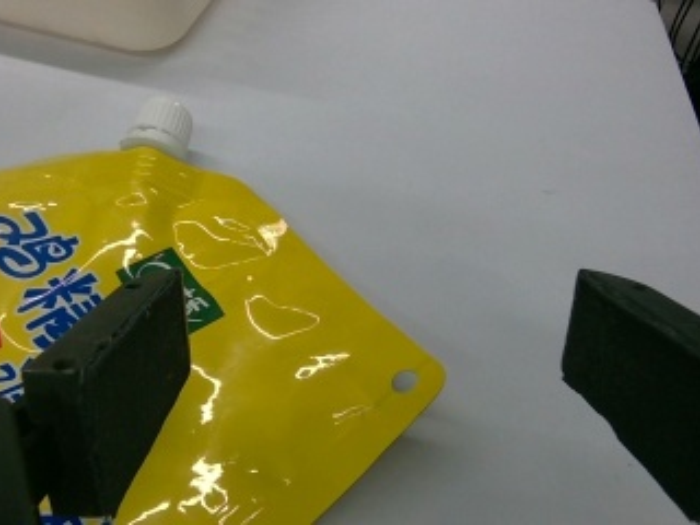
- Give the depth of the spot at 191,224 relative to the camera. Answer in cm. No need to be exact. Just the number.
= 15
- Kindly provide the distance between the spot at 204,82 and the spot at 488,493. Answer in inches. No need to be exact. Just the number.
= 8
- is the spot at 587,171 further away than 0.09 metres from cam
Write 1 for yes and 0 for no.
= 1
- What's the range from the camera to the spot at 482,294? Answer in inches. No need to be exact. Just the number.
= 6
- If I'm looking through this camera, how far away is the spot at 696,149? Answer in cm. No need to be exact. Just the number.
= 23
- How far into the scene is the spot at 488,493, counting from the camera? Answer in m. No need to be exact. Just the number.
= 0.13
